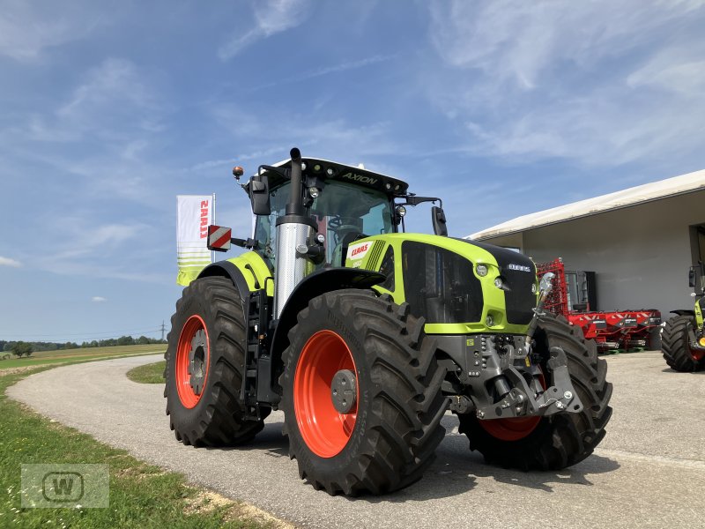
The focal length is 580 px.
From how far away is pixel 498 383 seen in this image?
3855mm

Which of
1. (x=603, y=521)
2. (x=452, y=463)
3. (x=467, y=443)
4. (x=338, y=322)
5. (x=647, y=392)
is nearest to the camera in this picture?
(x=603, y=521)

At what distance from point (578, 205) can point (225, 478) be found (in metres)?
20.7

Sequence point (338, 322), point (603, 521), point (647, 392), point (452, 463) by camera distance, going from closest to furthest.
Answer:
point (603, 521)
point (338, 322)
point (452, 463)
point (647, 392)

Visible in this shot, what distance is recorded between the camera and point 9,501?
12.4 ft

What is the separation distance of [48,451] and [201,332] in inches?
70.1

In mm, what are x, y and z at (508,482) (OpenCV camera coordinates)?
(1161, 1619, 4305)

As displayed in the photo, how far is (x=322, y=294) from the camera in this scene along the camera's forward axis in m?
4.39

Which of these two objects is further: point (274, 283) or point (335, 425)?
point (274, 283)

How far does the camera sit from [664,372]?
12.6m

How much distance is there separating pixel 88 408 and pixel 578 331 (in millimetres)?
8273

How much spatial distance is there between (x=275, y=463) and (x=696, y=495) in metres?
3.22

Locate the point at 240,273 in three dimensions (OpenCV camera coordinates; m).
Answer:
(-1.15, 0.09, 5.93)

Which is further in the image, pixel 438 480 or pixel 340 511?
pixel 438 480

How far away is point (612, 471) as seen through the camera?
4688 millimetres

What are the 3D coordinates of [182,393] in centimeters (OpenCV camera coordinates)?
(-186, 141, 635)

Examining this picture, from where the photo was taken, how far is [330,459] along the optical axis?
13.0 feet

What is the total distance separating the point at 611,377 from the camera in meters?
12.2

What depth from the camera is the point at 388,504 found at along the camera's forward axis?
3.64 metres

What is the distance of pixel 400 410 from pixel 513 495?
43.4 inches

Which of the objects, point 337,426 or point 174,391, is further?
point 174,391

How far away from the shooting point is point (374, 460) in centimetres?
358

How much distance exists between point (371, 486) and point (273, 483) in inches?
38.4
